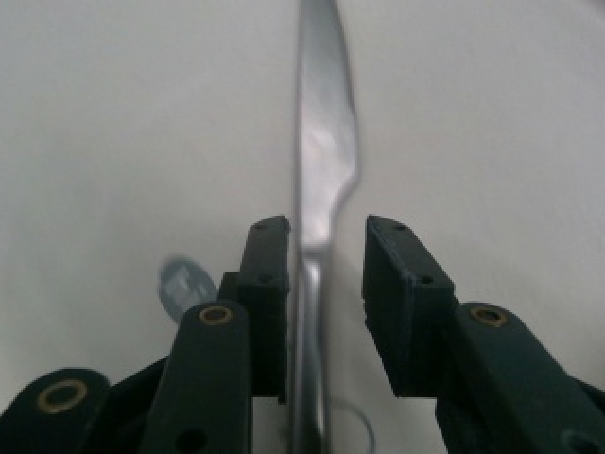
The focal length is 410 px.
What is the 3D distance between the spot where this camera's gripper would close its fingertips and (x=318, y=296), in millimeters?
22

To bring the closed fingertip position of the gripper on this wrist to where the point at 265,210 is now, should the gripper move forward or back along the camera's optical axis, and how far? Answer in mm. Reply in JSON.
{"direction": "forward", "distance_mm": 27}

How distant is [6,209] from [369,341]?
0.459ft

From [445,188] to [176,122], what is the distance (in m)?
0.10

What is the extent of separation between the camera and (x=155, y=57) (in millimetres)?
158

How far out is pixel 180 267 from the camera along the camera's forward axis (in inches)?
5.42

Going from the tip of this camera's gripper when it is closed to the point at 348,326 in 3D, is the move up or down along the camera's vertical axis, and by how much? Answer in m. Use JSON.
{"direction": "down", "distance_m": 0.023}

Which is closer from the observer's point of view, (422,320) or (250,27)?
(422,320)

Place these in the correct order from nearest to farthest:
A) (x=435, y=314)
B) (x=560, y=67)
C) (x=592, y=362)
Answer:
(x=435, y=314) → (x=592, y=362) → (x=560, y=67)

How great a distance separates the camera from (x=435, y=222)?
0.14m

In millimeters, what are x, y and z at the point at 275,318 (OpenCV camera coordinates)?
(-5, 17, 76)

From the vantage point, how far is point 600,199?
13.2 centimetres

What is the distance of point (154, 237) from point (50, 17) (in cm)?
10.9

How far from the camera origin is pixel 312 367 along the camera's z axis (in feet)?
0.41

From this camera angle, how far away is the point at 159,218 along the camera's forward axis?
0.467 feet

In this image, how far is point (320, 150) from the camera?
143 millimetres

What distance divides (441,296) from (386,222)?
2.8cm

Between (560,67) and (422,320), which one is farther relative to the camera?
(560,67)

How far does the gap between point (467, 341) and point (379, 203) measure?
0.08 metres

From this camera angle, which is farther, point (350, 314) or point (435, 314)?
point (350, 314)

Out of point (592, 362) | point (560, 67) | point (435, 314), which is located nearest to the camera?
point (435, 314)

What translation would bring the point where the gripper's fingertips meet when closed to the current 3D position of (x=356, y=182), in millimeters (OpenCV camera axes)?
(13, -24, 27)

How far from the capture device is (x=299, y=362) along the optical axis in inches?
4.94

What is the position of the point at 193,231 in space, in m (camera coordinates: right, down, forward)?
(-0.038, 0.002, 0.140)

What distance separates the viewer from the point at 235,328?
0.07 metres

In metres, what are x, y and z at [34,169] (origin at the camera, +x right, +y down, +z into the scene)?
(-0.102, -0.022, 0.151)

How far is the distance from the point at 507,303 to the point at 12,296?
166 millimetres
